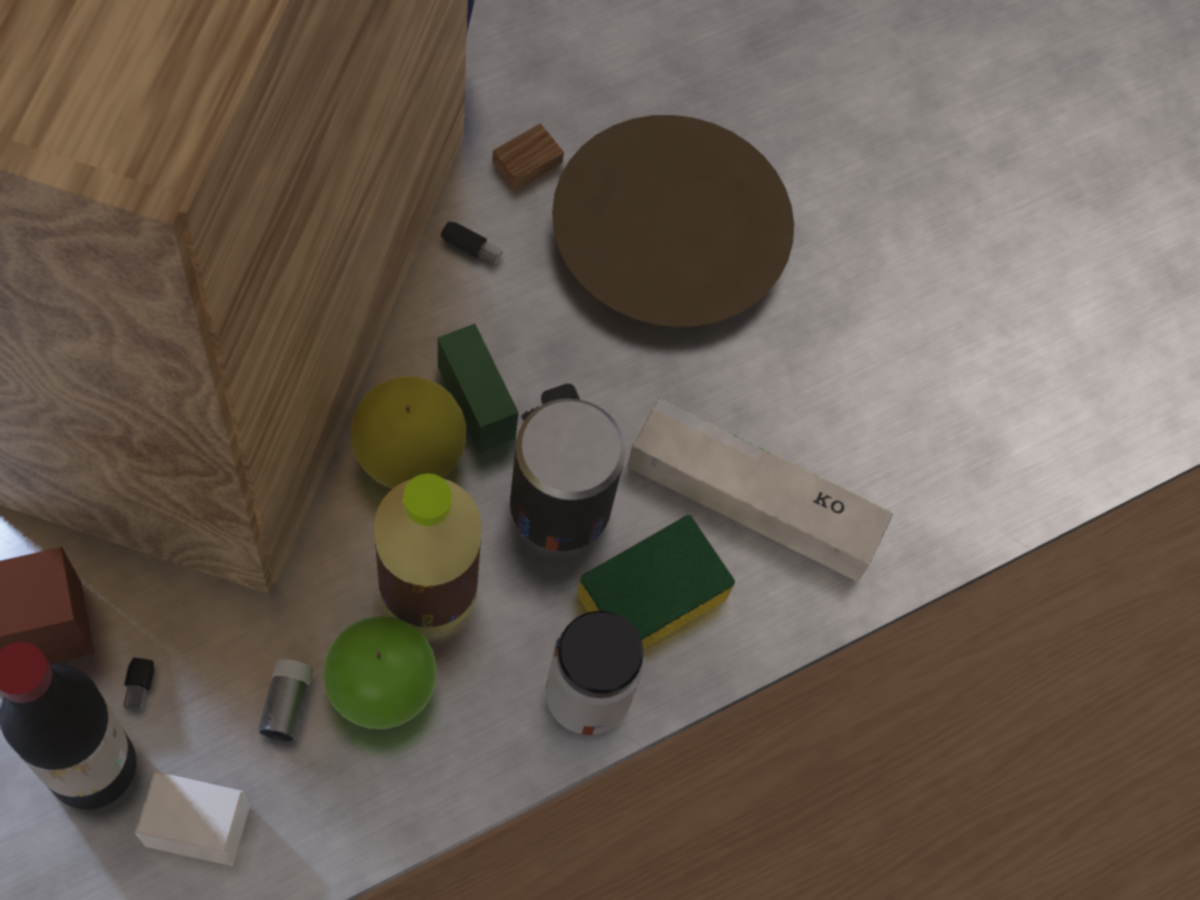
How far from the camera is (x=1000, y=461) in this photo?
1351mm

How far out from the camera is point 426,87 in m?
1.222

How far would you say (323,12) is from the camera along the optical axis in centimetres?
91.1

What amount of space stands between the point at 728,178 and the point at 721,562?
33.3 centimetres

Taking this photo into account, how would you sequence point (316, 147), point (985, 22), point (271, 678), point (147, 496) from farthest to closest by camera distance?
point (985, 22)
point (271, 678)
point (147, 496)
point (316, 147)

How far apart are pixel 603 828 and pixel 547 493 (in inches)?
29.48

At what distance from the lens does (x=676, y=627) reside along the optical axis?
1.269 meters

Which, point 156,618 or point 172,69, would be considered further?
point 156,618

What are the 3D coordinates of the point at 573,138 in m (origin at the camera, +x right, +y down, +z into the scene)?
(-0.021, -0.248, 1.431)

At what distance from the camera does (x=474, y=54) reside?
57.25 inches

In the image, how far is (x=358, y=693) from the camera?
117.7 cm

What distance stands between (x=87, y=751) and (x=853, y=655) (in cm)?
104.3

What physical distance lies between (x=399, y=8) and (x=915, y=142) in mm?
539

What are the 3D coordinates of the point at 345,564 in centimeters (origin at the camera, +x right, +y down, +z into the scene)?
(-18.1, 8.1, 127.5)

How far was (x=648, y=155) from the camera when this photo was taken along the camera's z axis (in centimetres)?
141.9

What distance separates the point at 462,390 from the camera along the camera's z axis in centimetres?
128.6

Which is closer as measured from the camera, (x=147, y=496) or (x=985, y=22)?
(x=147, y=496)

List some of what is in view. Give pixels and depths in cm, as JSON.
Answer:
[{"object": "block", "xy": [193, 818], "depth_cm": 114.9}, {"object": "plate", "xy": [673, 220], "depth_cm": 140.4}]
